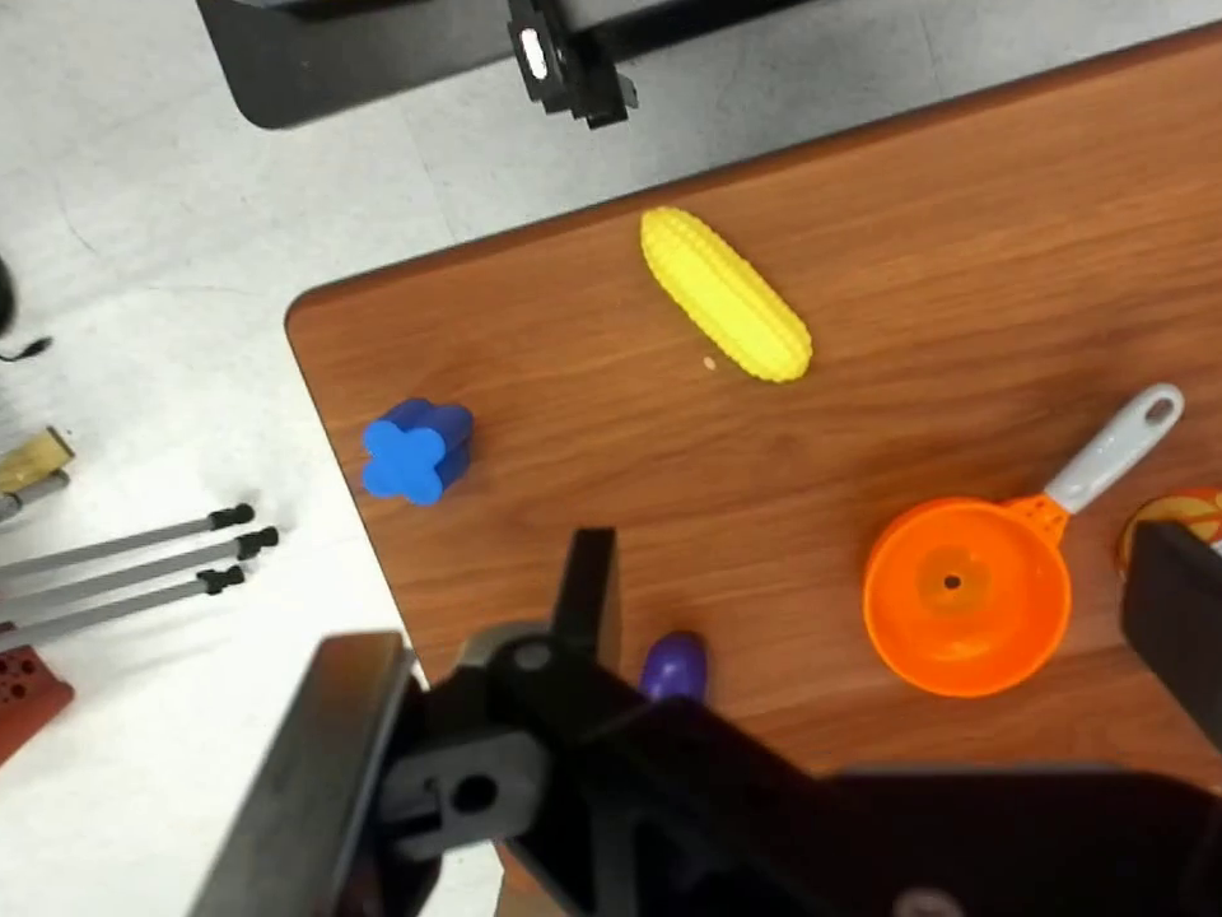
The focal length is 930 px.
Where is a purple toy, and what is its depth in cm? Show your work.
Location: (677, 657)
Edges: (645, 665), (707, 667)
Size in pixels = √((707 - 645)² + (667 - 665)²) = 62 px
Actual size ≈ 3.0 cm
Depth = focal length · actual size / size in pixels = 930 · 3.0 / 62 = 45.0 cm
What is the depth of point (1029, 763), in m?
0.475
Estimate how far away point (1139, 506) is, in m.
0.424
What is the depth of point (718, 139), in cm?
113.6
